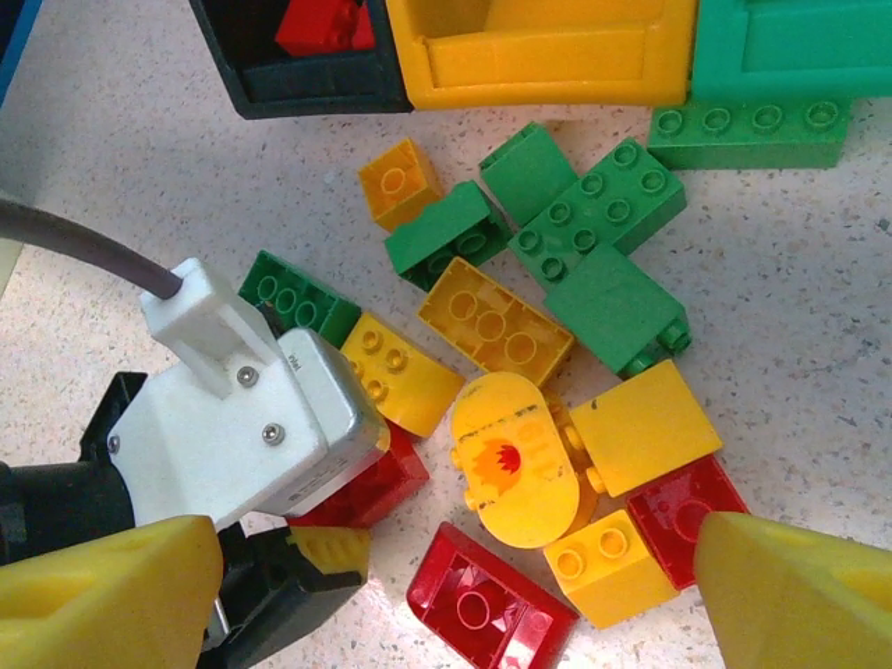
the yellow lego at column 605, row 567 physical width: 3.1 cm
